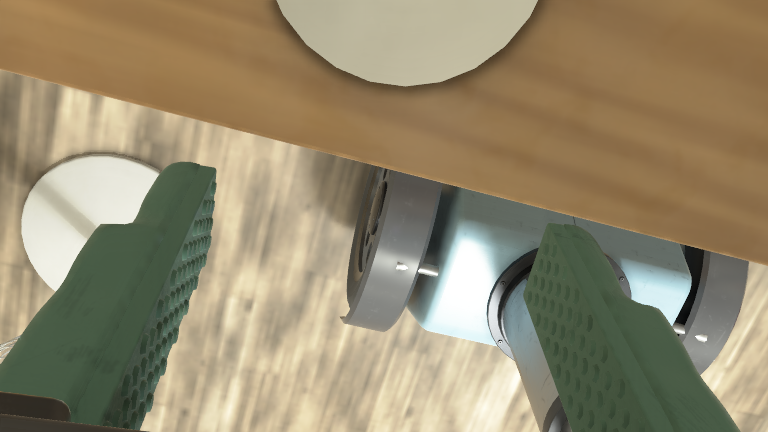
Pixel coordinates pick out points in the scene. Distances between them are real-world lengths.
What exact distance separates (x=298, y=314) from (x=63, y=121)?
55.1cm

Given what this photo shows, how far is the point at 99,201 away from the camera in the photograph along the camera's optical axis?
123.1 centimetres

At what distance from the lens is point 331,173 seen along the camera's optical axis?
125.7cm

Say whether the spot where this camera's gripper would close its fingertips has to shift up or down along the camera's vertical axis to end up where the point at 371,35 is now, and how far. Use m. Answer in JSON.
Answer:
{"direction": "up", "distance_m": 0.084}

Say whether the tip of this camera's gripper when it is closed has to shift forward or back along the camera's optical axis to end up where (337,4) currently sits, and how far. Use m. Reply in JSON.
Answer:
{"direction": "forward", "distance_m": 0.153}

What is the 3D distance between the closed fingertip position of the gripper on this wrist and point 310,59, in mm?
190

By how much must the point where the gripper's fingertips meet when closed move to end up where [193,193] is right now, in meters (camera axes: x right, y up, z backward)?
(-0.035, 0.008, 0.021)

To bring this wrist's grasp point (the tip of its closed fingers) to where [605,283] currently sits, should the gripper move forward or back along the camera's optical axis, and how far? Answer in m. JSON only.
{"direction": "back", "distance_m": 0.021}

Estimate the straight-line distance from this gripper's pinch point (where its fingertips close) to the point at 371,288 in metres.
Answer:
0.81

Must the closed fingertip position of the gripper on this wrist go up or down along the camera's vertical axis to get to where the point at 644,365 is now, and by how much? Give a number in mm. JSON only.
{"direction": "down", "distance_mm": 19}

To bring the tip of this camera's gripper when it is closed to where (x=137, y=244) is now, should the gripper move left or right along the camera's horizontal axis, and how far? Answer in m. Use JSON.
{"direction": "left", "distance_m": 0.038}

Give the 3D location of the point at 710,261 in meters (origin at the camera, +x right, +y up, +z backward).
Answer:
(0.461, -0.064, -0.985)

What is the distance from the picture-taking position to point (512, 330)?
882 millimetres

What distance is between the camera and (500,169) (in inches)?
13.73

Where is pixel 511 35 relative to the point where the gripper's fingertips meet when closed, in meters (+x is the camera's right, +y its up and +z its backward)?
(0.058, 0.084, -0.155)

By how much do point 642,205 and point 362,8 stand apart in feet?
0.57

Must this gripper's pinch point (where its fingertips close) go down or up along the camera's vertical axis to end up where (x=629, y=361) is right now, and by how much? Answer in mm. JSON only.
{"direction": "down", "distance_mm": 19}

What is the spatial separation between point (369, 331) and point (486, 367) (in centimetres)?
25.8

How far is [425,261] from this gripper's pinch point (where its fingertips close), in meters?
0.89

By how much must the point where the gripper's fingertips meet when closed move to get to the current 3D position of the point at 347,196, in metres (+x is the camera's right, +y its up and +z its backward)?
(-0.065, 0.040, -1.124)
